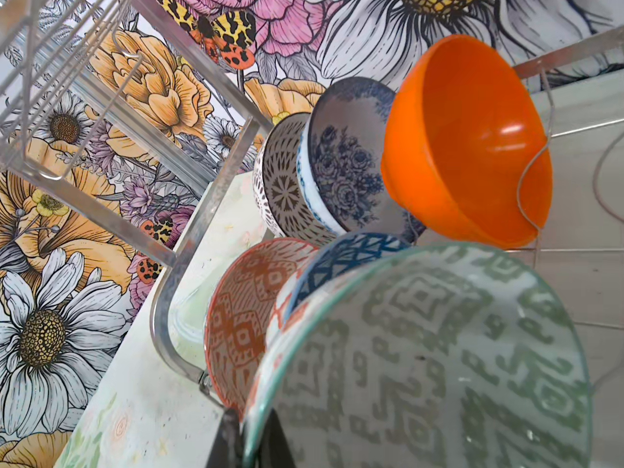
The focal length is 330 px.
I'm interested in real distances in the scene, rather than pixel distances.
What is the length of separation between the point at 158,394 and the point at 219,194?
32.4 cm

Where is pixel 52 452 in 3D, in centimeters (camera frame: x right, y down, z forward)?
(-52.6, 41.6, 57.2)

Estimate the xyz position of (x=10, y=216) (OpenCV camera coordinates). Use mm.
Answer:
(-569, -32, 524)

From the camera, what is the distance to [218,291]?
195mm

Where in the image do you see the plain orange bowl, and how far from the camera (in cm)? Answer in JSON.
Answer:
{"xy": [464, 141], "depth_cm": 23.2}

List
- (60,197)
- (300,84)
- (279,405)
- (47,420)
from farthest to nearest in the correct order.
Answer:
(47,420)
(300,84)
(60,197)
(279,405)

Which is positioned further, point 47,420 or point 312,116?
point 47,420

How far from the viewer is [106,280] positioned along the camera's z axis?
647 millimetres

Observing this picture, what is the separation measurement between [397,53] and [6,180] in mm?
677

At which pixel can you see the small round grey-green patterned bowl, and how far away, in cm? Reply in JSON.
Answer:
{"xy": [450, 386], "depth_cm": 14.5}

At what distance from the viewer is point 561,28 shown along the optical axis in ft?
0.991

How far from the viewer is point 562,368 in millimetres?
130

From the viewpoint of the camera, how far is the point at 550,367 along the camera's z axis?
13.2 centimetres

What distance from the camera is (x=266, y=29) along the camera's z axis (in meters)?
0.387

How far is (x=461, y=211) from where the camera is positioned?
173 mm

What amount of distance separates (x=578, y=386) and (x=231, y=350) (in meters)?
0.183

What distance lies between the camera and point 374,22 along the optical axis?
341 millimetres

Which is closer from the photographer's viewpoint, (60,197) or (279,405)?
(279,405)

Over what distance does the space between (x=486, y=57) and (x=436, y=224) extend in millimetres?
101
